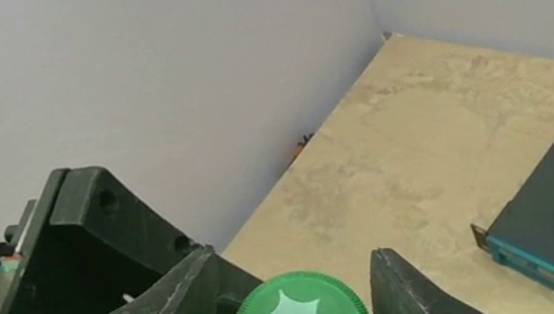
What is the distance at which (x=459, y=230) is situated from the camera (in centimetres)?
64.5

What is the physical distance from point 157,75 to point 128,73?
1.35 inches

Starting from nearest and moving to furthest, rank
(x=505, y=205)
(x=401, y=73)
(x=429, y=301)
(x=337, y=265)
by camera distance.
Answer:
(x=429, y=301)
(x=505, y=205)
(x=337, y=265)
(x=401, y=73)

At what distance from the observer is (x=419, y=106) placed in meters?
0.782

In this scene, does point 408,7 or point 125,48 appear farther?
point 408,7

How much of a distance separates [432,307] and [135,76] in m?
0.590

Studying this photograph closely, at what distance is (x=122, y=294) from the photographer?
0.696 feet

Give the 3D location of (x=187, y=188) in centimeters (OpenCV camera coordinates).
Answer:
(-10.4, 3.6, 73.8)

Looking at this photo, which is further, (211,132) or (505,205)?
(211,132)

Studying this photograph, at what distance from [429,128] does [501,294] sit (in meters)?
0.236

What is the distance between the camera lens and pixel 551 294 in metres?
0.563

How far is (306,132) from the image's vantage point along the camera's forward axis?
854 millimetres

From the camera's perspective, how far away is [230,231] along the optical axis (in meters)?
0.806

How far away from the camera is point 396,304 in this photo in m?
0.106

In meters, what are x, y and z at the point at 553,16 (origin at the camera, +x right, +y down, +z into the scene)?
(0.319, -0.162, 0.695)

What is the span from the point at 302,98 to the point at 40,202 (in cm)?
65.5

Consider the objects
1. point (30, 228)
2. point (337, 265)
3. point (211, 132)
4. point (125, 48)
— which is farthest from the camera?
point (211, 132)

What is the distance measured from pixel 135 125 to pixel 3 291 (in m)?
0.505

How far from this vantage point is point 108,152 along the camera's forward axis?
0.657 meters

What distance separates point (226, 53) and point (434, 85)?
0.894 feet

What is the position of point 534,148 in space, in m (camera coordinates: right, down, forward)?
(0.281, -0.010, 0.669)

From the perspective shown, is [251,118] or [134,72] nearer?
[134,72]

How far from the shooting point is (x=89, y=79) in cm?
61.9
